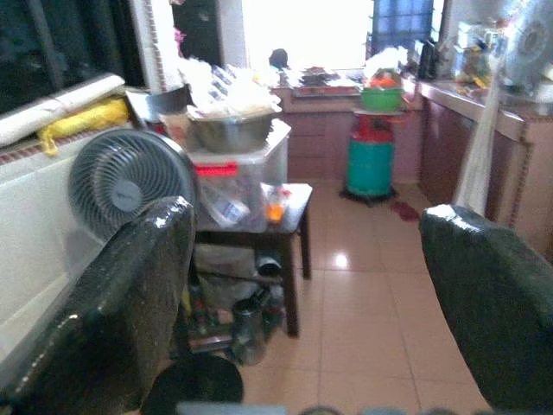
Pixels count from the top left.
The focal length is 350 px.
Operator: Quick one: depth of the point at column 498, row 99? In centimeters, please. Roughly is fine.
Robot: About 122 centimeters.
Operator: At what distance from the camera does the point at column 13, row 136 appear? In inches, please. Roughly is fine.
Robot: About 27 inches.
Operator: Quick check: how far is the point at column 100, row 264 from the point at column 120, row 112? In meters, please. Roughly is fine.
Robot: About 1.03 meters.
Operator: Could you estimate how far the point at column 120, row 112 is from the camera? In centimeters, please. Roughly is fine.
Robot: About 97 centimeters.
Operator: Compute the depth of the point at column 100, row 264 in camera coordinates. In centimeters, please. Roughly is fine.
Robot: About 6 centimeters.
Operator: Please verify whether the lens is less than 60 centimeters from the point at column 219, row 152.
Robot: No.
